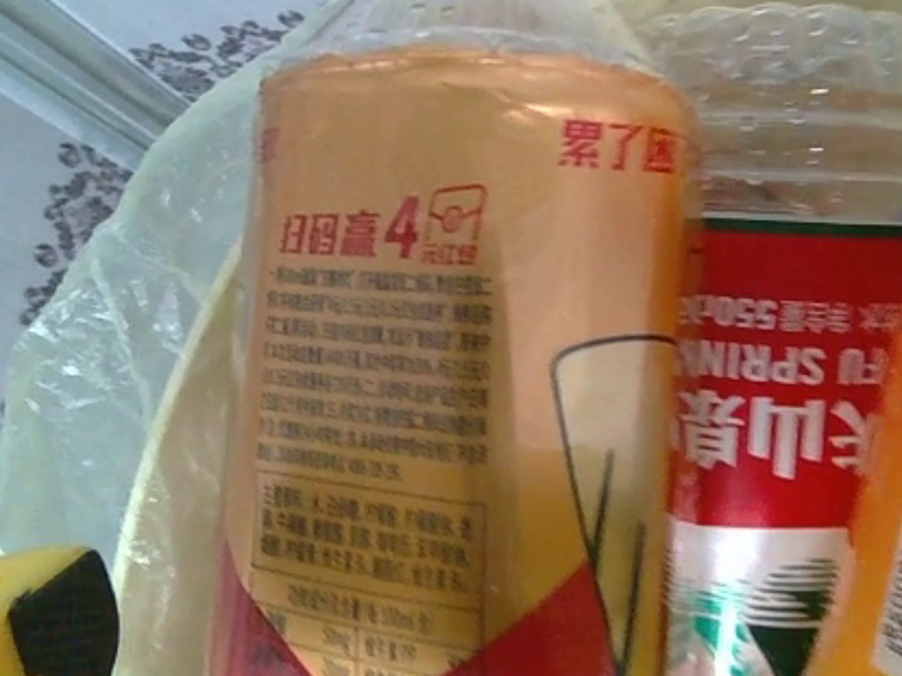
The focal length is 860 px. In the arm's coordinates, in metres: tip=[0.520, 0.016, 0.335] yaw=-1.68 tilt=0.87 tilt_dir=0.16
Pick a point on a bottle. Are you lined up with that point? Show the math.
Bottle: pixel (439, 609)
Where the gripper would land if lowered straight down: (513, 597)
Error right in the picture ~ -0.009 m
Error up in the picture ~ -0.001 m
Picture right, in the arm's axes = (cos(yaw), sin(yaw)) = (cos(-1.68), sin(-1.68)) = (-0.109, -0.994)
Picture up, in the arm's axes = (-sin(yaw), cos(yaw)) = (0.994, -0.109)
Move = error right * picture right + error up * picture up = -0.009 * (-0.109, -0.994) + (-0.001) * (0.994, -0.109) = (0.000, 0.009) m
New position = tip + move = (0.520, 0.016) + (0.000, 0.009) = (0.520, 0.025) m
Distance to move = sqrt(0.000**2 + 0.009**2) = 0.009 m
Lined up (within 0.02 m)? 0.009 < 0.02, so yes
